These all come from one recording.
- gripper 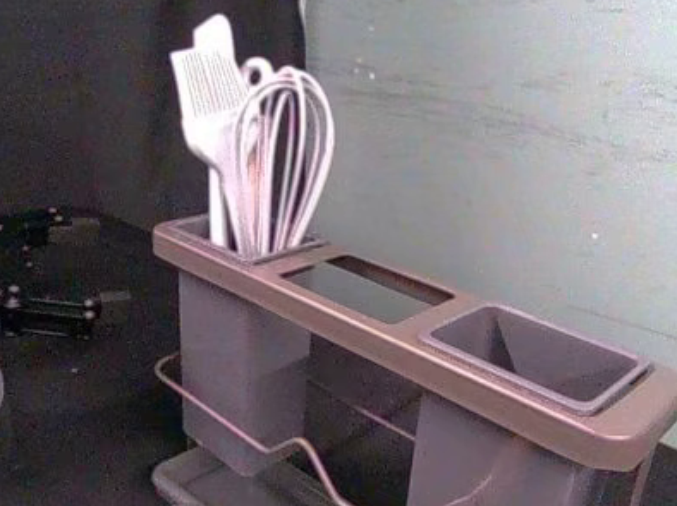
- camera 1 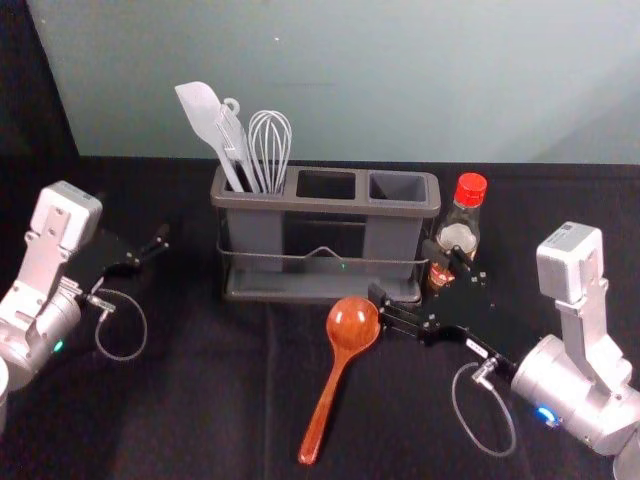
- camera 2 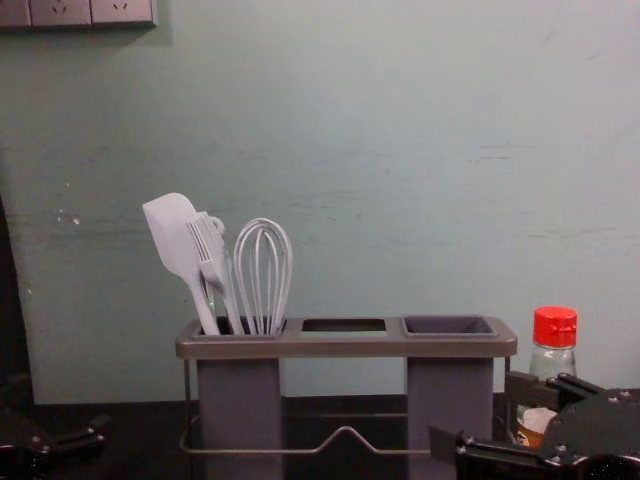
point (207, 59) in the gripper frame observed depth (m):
0.308
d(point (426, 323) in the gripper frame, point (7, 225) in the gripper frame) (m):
0.291
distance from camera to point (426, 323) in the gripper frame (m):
0.253
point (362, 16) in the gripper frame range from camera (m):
0.895
